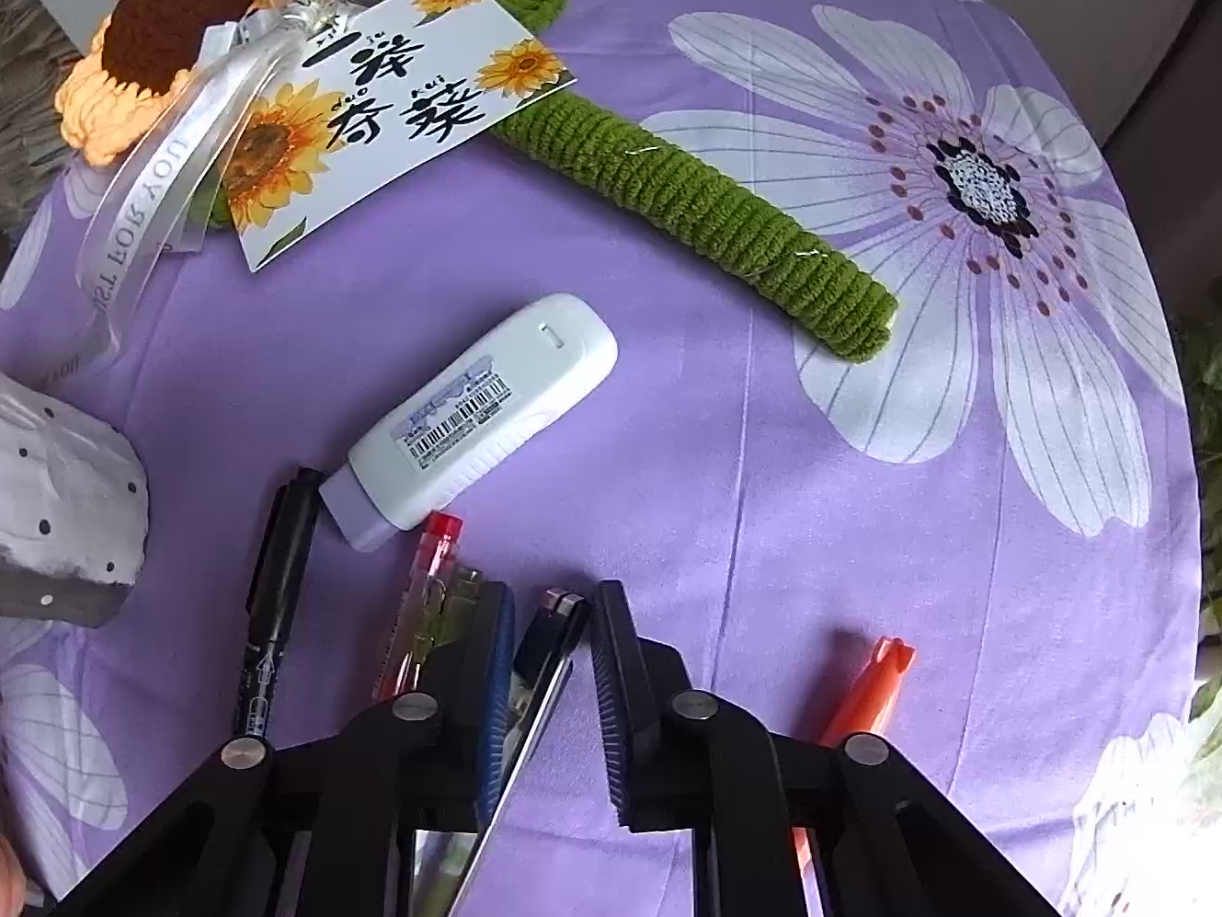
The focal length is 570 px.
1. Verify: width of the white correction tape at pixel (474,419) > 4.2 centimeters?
no
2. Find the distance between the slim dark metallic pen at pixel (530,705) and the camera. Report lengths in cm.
11.4 centimeters
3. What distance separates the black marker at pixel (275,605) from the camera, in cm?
12.6 centimeters
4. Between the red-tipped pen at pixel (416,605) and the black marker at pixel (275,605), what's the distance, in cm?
3.8 centimeters
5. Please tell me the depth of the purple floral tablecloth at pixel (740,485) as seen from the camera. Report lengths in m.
0.130 meters
